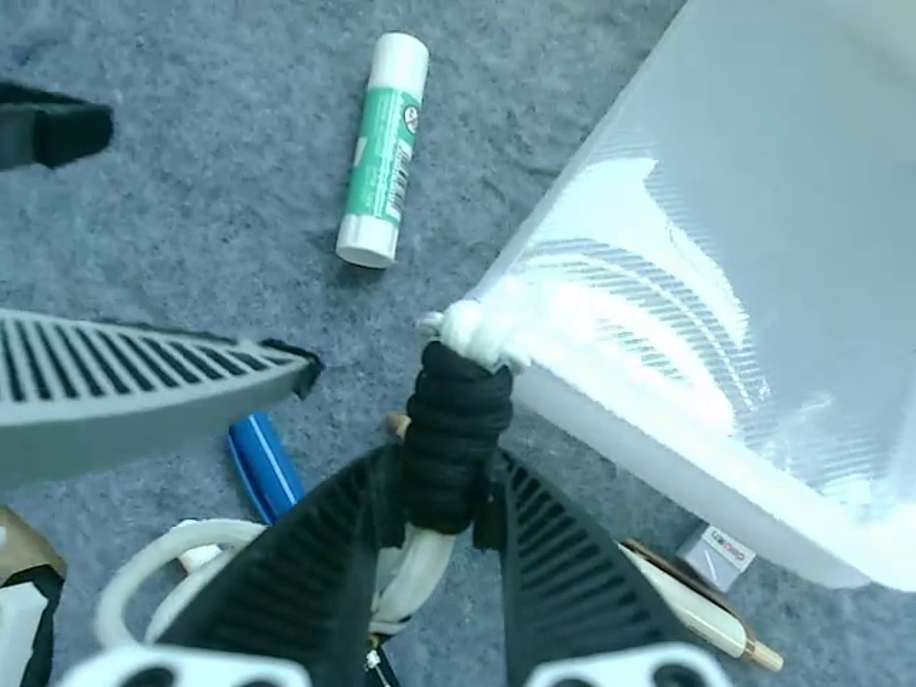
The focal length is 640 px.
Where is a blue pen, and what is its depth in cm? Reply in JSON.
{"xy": [272, 483], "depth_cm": 20.5}
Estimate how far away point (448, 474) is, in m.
0.123
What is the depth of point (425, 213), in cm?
23.4
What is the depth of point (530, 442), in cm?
21.6
